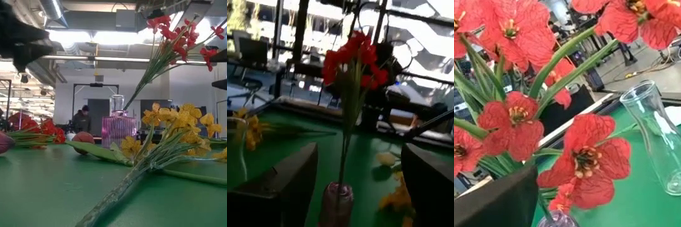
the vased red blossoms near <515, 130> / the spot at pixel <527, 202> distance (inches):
3
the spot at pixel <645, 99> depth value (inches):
13
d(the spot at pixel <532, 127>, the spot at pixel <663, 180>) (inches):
9
